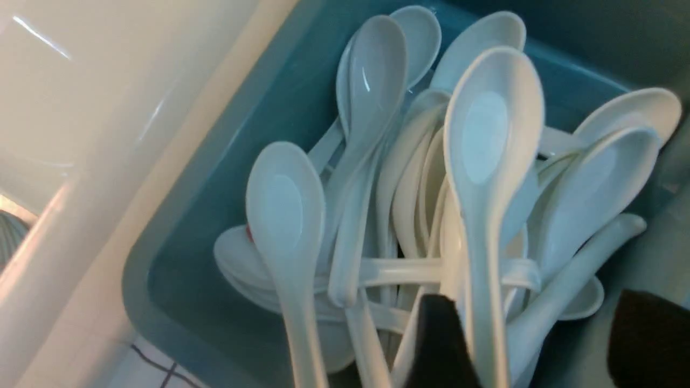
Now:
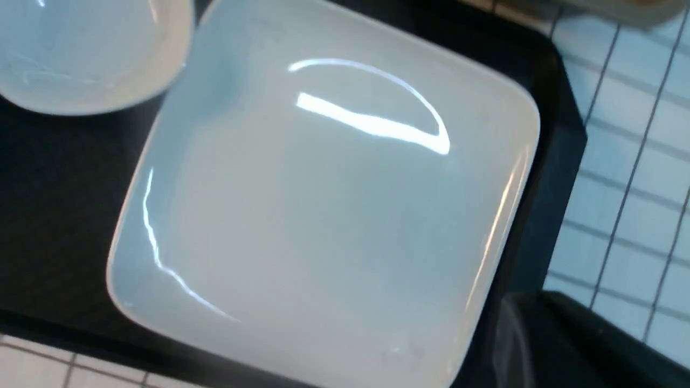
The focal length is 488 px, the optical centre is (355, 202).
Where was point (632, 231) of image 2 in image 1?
out of view
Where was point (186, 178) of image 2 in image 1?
out of view
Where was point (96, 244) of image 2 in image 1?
out of view
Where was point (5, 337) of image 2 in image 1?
out of view
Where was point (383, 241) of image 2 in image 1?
out of view
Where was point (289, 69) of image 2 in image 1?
out of view
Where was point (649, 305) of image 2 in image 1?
out of view
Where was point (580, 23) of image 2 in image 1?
out of view
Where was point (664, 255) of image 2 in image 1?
out of view
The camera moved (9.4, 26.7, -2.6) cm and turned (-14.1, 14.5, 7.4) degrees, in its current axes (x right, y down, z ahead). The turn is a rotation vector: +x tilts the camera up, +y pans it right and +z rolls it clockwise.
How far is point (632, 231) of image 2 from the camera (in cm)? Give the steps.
In image 1: out of view, so can't triangulate
Depth by eye ≈ 35.9 cm
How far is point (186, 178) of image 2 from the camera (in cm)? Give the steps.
In image 1: out of view, so can't triangulate
Depth by eye ≈ 32.0 cm
